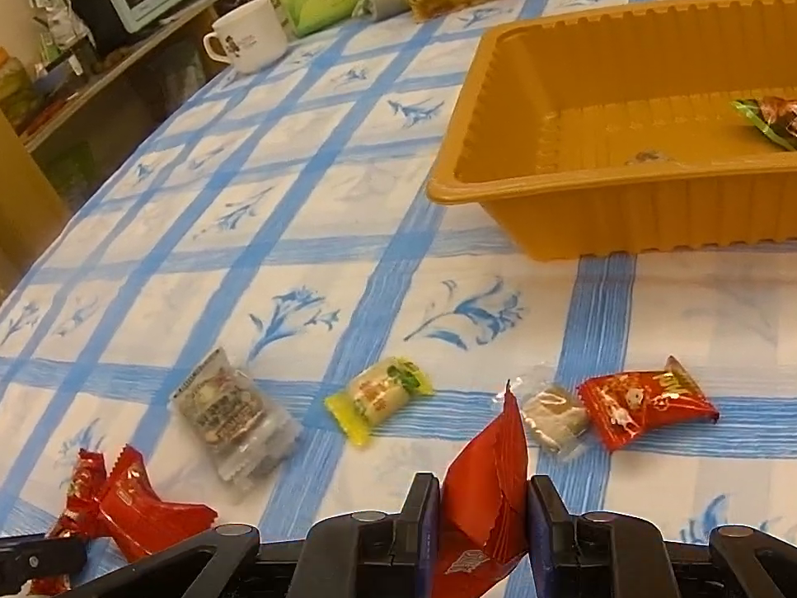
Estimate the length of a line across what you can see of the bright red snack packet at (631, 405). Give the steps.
Actual span ~ 4.4 cm
Endpoints: (590, 418), (698, 386)
Apparent span = sqrt((698 - 590)**2 + (418 - 386)**2) = 113 px
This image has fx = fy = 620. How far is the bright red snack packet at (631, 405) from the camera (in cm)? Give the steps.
Depth = focal length * actual span / apparent span = 620 * 4.4 / 113 = 24.1 cm
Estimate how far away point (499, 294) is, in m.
0.311
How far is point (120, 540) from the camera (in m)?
0.242
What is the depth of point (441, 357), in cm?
29.5
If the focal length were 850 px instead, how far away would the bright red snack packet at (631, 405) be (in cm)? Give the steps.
Depth = focal length * actual span / apparent span = 850 * 4.4 / 113 = 33.1 cm
